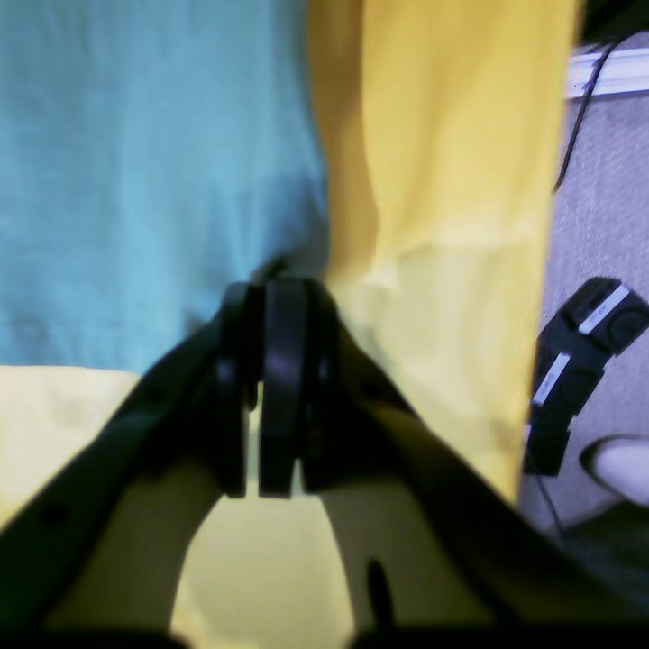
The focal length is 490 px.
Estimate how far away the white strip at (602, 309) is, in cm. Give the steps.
True size ≈ 10.6 cm
Endpoints: (579, 332), (626, 287)
Apparent size = √((626 − 579)² + (332 − 287)²) = 65 px
Depth = focal length × true size ÷ apparent size = 490 × 10.6 ÷ 65 = 79.9 cm
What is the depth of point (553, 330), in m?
0.873
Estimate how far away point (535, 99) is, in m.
0.162
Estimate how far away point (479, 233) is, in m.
0.173
